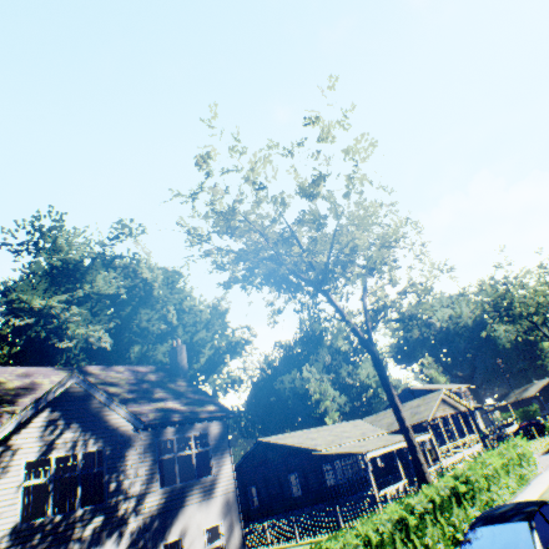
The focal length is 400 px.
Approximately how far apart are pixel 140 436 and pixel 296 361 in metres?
63.3

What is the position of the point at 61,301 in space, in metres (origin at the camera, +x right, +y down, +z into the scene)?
(-21.28, 2.54, 43.03)

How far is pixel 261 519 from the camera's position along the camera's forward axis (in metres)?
34.5

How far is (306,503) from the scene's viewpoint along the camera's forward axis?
31.7 m

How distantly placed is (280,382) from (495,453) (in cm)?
5624

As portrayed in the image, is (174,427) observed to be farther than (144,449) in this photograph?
Yes

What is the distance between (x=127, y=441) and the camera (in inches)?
712

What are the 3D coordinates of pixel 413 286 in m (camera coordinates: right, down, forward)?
(10.42, 0.86, 28.97)

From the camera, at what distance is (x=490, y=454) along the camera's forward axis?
61.2ft

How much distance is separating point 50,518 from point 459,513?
1408cm

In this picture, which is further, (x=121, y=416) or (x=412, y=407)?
(x=412, y=407)

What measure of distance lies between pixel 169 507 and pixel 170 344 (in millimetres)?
36643

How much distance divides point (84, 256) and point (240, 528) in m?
36.6

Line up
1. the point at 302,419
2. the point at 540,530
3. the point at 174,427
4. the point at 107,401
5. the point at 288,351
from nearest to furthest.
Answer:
the point at 540,530 → the point at 107,401 → the point at 174,427 → the point at 302,419 → the point at 288,351

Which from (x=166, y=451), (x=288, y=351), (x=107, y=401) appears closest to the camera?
(x=107, y=401)

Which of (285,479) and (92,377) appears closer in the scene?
(92,377)

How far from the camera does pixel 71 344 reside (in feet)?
134

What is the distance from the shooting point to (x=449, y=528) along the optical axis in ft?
43.7

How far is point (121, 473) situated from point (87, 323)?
33660 mm

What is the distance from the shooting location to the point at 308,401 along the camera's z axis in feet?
214

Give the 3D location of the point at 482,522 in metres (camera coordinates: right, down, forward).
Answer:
(4.28, 5.04, 8.27)

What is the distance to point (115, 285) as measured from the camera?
4742cm

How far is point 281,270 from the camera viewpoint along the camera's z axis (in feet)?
85.9
